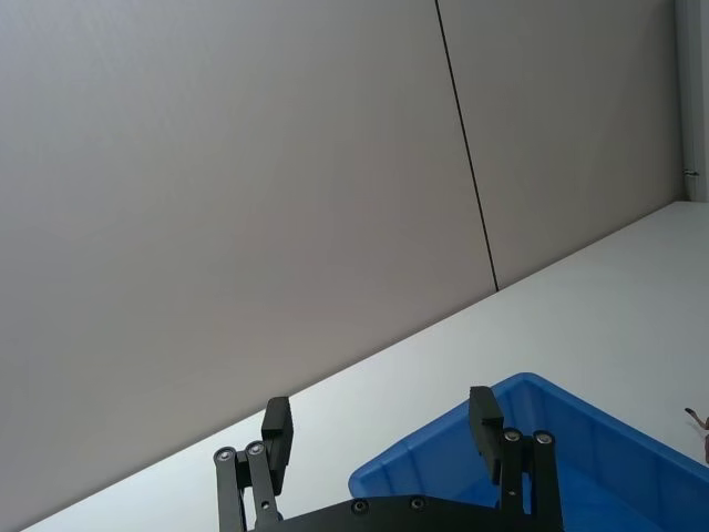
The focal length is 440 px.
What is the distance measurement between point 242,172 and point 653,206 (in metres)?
0.71

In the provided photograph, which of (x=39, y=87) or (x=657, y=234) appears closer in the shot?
(x=39, y=87)

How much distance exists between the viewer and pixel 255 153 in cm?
50.6

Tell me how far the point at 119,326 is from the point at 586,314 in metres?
0.55

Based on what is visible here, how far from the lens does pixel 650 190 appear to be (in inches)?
29.90

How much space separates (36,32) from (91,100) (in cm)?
7.0

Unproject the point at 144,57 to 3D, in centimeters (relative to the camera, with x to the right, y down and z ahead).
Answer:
(-21.9, -20.9, 44.7)

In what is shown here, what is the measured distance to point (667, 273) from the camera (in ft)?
1.89

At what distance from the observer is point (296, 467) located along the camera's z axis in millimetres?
440

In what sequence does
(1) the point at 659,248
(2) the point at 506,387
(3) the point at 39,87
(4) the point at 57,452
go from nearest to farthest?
(2) the point at 506,387 → (3) the point at 39,87 → (4) the point at 57,452 → (1) the point at 659,248

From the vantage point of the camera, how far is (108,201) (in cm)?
45.5

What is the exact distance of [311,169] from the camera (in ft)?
1.75

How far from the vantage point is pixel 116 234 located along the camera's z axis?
1.519 ft

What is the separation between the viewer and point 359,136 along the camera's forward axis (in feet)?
1.81

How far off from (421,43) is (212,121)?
0.28 m

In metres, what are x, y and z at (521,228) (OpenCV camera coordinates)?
(0.255, -0.047, 0.674)

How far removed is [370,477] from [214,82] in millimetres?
421

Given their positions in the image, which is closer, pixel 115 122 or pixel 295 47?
pixel 115 122

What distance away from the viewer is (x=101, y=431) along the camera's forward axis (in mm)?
486

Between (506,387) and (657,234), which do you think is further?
(657,234)

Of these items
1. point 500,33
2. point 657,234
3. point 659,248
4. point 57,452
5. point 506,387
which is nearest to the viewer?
point 506,387

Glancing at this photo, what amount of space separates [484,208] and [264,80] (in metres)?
0.35

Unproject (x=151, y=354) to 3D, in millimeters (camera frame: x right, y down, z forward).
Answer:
(-233, 107, 493)
